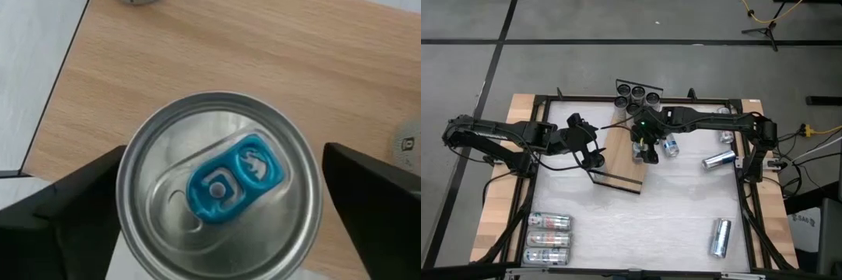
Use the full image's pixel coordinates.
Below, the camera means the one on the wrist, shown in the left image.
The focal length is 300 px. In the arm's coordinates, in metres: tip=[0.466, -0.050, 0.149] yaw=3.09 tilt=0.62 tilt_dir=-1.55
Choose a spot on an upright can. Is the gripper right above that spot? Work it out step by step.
Upright can: at (218, 188)
Spot straight below the gripper: (227, 161)
Error right in the image: about -0.003 m
Error up in the image: about -0.010 m
Image right, in the arm's axes = (cos(yaw), sin(yaw)) = (cos(3.09), sin(3.09)) = (-0.999, 0.052)
Image up, in the arm's axes = (-sin(yaw), cos(yaw)) = (-0.052, -0.999)
Move = error right * image right + error up * image up = -0.003 * (-0.999, 0.052) + (-0.010) * (-0.052, -0.999) = (0.004, 0.010) m
Target = tip + move = (0.466, -0.050) + (0.004, 0.010) = (0.470, -0.040) m
Length of the move = sqrt(0.004^2 + 0.010^2) = 0.011 m
Lined up (within 0.02 m)? 0.011 < 0.02, so yes
